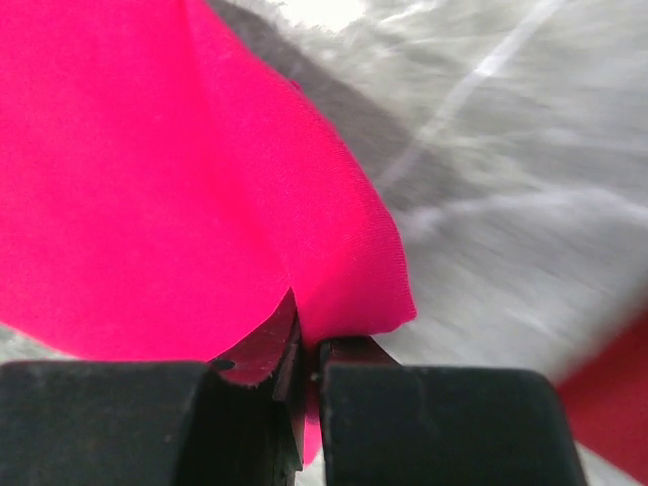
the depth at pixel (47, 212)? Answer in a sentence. I'd say 211 mm.
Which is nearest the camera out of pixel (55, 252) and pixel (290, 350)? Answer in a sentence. Pixel (290, 350) sits closer.
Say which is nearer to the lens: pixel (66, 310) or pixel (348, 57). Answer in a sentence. Pixel (348, 57) is nearer.
